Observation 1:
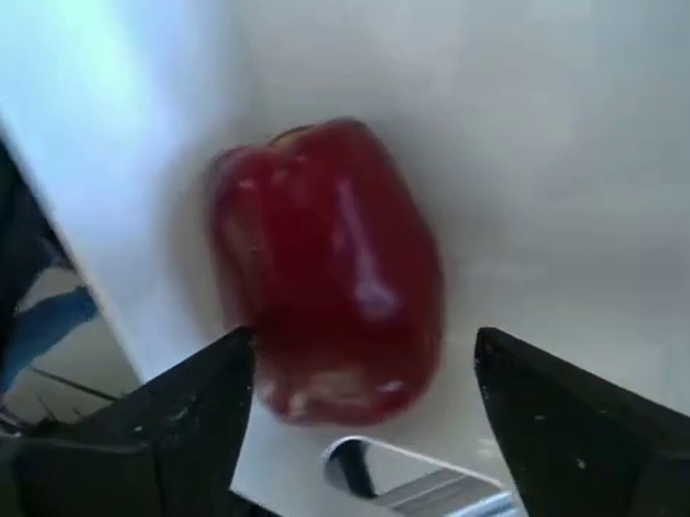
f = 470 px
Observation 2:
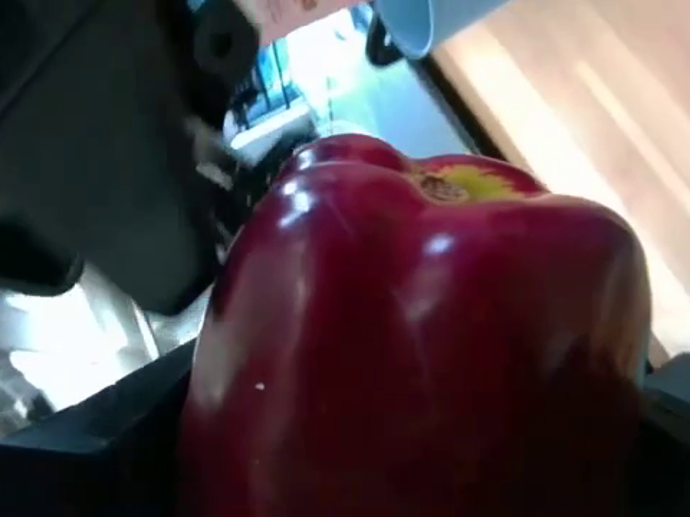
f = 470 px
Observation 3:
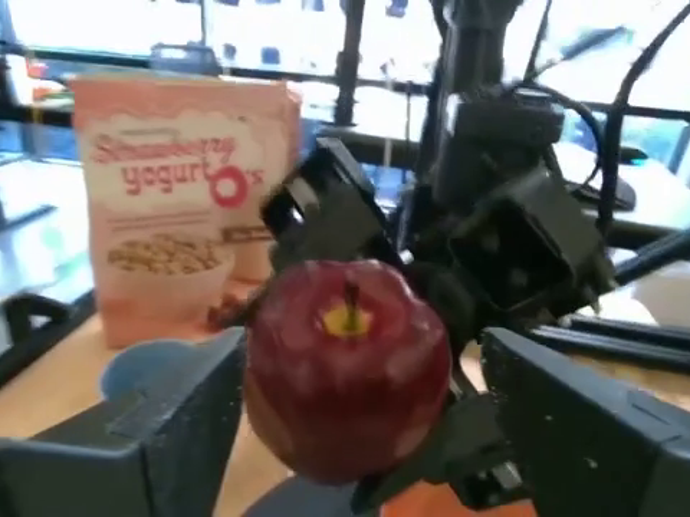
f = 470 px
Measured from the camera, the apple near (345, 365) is 4.8 inches away.
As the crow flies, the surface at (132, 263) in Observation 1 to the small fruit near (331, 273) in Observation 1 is 2.1 inches.
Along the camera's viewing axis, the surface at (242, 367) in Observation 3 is 3.9 inches out.
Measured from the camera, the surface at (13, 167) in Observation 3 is 133.8 inches away.
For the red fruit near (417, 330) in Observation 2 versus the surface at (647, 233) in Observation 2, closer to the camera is the red fruit near (417, 330) in Observation 2.
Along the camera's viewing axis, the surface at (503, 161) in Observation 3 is 10.1 inches out.
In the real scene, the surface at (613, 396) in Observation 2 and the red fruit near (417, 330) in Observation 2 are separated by 1.2 inches, point to point.
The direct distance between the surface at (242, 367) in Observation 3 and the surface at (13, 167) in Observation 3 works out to 165.6 inches.
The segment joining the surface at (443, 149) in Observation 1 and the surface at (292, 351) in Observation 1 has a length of 2.6 inches.
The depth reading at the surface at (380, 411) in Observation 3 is 4.9 inches.
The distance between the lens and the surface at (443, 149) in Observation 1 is 5.0 inches.
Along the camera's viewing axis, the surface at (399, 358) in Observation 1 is 4.5 inches out.
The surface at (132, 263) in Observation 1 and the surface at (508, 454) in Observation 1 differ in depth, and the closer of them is the surface at (508, 454) in Observation 1.
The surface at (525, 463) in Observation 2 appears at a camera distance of 2.4 inches.
